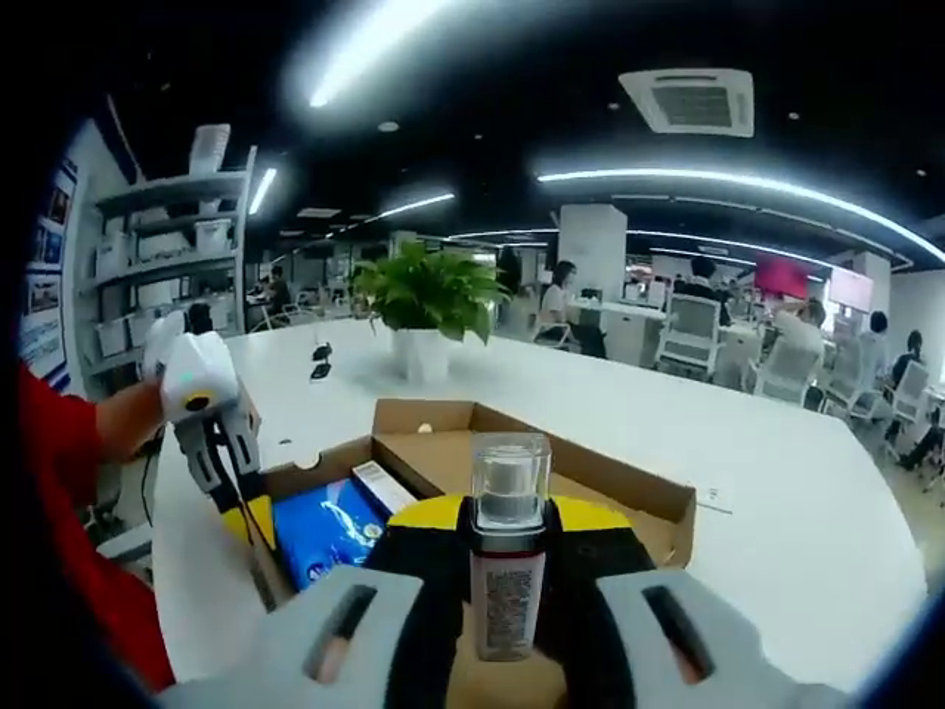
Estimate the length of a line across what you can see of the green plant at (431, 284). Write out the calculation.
Physical span ≈ 18.4 cm
Endpoints: (418, 329), (442, 253)
Span in the image = √((442 − 418)² + (329 − 253)²) = 80 px
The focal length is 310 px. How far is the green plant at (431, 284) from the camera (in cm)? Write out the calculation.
Distance = focal length × physical span ÷ span in the image = 310 × 18.4 ÷ 80 = 71.3 cm
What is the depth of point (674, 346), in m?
2.195
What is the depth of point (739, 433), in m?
0.498
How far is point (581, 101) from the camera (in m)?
1.833
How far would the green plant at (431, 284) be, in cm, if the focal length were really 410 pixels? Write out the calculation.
Distance = focal length × physical span ÷ span in the image = 410 × 18.4 ÷ 80 = 94.3 cm
